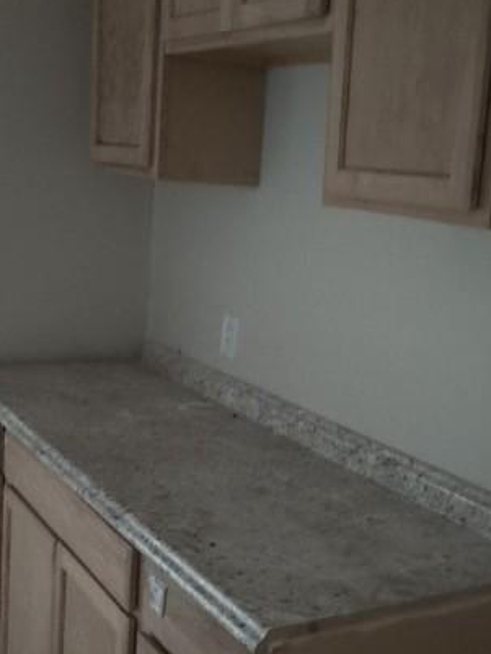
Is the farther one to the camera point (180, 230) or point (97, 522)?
point (180, 230)

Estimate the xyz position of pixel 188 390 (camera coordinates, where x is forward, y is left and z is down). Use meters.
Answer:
(2.75, 0.17, 0.19)

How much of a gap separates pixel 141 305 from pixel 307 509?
1.45 meters

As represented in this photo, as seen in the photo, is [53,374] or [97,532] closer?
[97,532]

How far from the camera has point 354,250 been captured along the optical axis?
209 cm

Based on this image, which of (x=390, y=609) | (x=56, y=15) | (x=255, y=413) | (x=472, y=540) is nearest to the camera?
(x=390, y=609)

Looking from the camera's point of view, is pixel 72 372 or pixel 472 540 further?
pixel 72 372

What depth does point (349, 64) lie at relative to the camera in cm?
163

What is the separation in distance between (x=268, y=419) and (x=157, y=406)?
0.33 metres

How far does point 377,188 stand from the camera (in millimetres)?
1582

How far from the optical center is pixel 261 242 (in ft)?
8.03

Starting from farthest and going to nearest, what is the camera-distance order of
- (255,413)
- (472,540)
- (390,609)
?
(255,413) > (472,540) > (390,609)

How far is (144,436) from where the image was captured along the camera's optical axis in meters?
2.23

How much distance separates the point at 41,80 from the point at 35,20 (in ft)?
0.55

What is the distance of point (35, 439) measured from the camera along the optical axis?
217cm

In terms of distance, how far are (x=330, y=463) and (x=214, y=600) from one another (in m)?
0.75

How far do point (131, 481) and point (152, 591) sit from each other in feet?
0.96

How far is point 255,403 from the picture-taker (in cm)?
243

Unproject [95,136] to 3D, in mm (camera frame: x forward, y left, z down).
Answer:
(2705, 421, -536)

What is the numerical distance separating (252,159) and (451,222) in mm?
1056

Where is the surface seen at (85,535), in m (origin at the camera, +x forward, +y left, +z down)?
(1.94, 0.33, 0.44)

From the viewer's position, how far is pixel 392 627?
1405 mm

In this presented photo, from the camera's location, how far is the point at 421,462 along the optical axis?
189 cm
